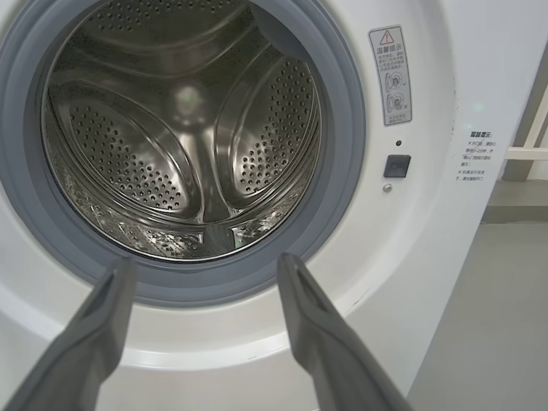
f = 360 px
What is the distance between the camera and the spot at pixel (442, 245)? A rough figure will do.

0.37 m

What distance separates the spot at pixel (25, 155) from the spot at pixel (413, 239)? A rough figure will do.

0.37 m

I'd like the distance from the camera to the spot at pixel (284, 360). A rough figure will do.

0.41 m

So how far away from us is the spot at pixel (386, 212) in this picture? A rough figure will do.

0.36 m

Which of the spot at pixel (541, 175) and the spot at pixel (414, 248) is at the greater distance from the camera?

The spot at pixel (541, 175)

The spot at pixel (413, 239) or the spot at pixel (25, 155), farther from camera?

The spot at pixel (413, 239)

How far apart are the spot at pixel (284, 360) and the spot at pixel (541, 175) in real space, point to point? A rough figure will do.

1.45 m

